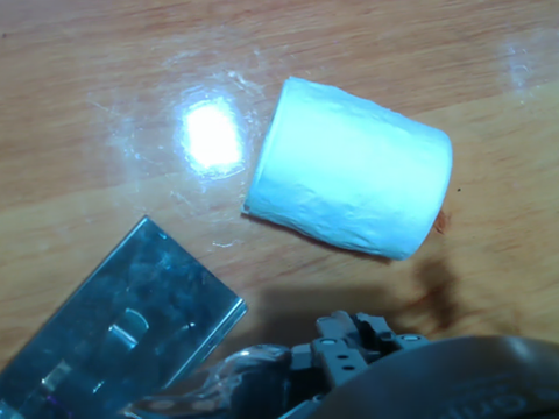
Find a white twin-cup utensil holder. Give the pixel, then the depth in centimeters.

I can't see the white twin-cup utensil holder here.

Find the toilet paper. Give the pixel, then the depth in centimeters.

<352, 169>, 30.9 centimeters

